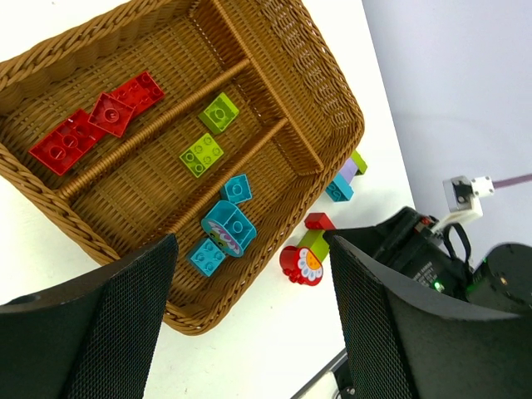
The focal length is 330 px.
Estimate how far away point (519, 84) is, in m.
0.510
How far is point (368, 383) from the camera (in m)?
0.095
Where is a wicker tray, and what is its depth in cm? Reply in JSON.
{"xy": [259, 51], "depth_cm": 45.4}
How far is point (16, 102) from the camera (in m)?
0.281
